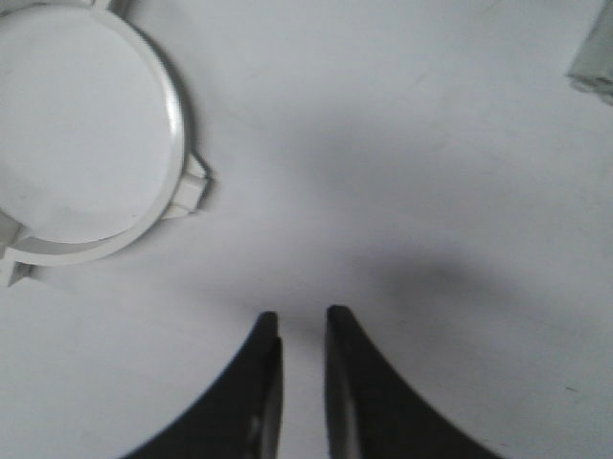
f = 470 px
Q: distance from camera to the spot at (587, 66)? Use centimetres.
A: 22.4 cm
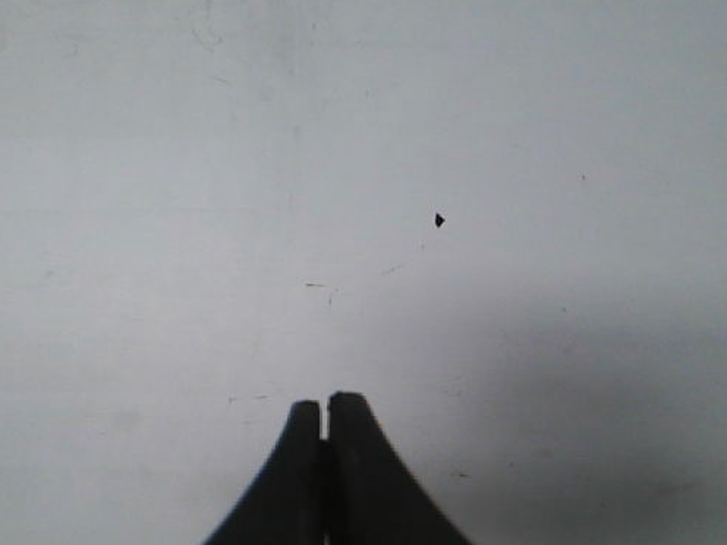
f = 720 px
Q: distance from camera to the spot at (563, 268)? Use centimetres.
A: 29.9 cm
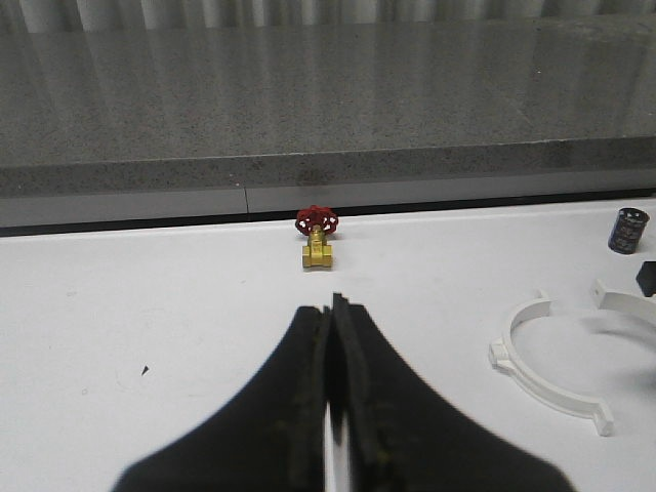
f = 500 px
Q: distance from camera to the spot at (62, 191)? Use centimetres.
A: 59.8 cm
